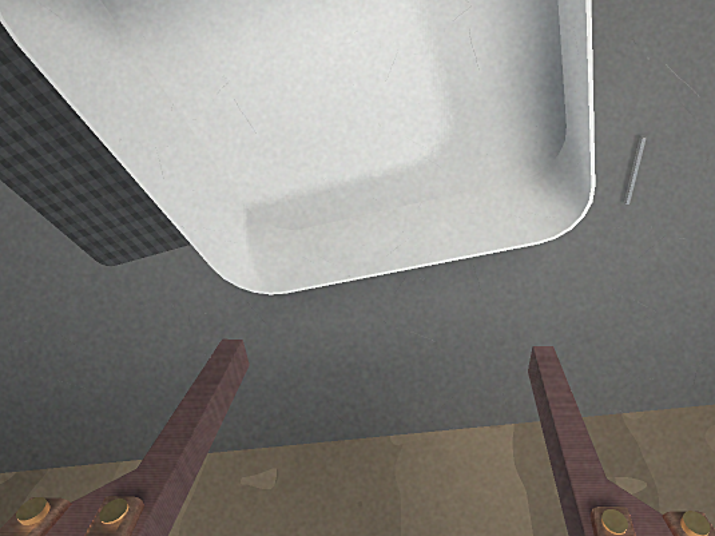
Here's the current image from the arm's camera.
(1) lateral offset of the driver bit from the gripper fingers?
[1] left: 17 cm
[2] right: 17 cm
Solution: 2
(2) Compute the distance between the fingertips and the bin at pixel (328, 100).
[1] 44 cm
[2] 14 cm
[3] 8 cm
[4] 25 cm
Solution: 4
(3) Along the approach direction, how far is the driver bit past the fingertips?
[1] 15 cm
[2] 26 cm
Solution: 2
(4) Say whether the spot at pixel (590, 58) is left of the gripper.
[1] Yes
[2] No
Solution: 2
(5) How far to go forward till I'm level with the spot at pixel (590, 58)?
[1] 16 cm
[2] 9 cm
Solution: 1
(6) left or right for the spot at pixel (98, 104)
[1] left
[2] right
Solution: 1
